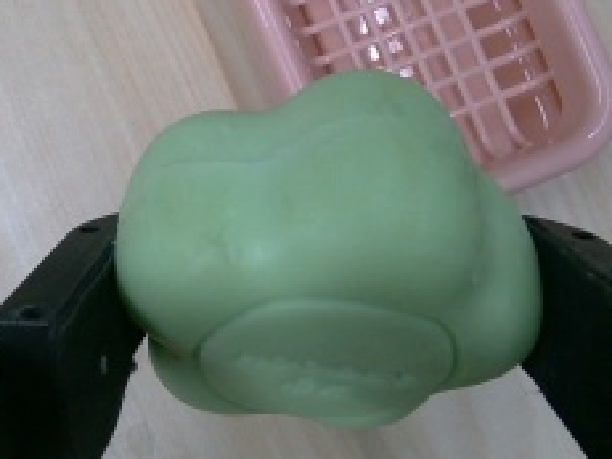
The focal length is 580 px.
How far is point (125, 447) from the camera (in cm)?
17.7
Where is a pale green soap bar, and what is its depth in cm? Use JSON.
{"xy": [324, 248], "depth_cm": 6.6}
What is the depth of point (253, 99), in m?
0.18
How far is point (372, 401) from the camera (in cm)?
7.7
